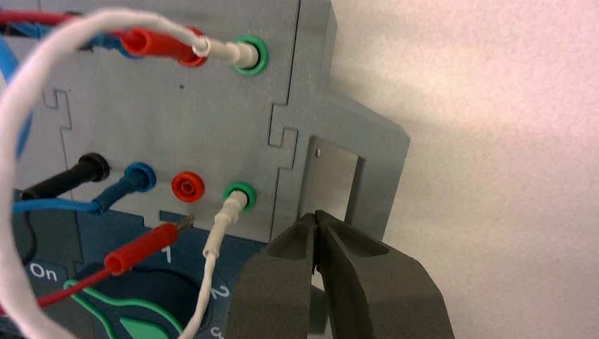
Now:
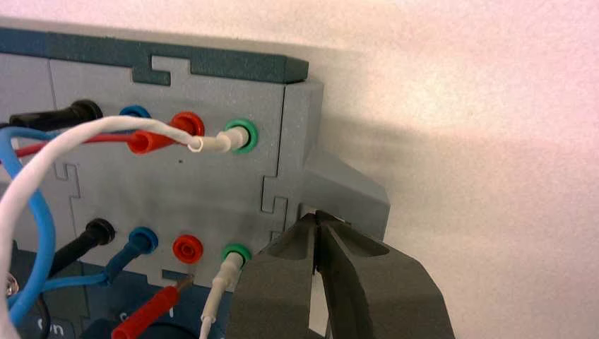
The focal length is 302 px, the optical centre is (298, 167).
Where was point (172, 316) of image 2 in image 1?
[169, 261]
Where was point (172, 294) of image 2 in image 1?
[170, 232]
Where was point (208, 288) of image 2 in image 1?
[207, 230]
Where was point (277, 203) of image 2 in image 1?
[286, 136]
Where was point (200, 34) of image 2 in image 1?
out of view
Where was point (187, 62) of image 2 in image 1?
out of view
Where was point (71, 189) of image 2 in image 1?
[62, 120]
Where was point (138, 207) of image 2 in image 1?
[134, 141]
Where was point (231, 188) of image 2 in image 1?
[236, 119]
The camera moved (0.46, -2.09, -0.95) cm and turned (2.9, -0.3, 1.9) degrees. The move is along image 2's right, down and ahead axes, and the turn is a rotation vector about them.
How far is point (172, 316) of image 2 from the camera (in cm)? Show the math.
Match in image 1: (169, 261)
Lens distortion: small
Corrected for the turn = (169, 261) rotated by (-2.9, 0.3, -1.9) degrees = (172, 282)
Parallax in y = 282 - 316 = -34 px
Pixels from centre = 282 - 167 = 115 px
Depth = (focal length * move down - pixels from centre * move ahead) / parallax = (302 * (-2.09) - 115 * (-0.95)) / (-34) = (-631.18 - (-109.25)) / (-34) = -521.93 / (-34) = 15.4 cm
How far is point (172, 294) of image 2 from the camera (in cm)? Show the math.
Match in image 1: (170, 232)
Lens distortion: small
Corrected for the turn = (170, 232) rotated by (-2.9, 0.3, -1.9) degrees = (173, 252)
Parallax in y = 252 - 294 = -42 px
Pixels from centre = 252 - 167 = 85 px
Depth = (focal length * move down - pixels from centre * move ahead) / parallax = (302 * (-2.09) - 85 * (-0.95)) / (-42) = (-631.18 - (-80.75)) / (-42) = -550.43 / (-42) = 13.1 cm
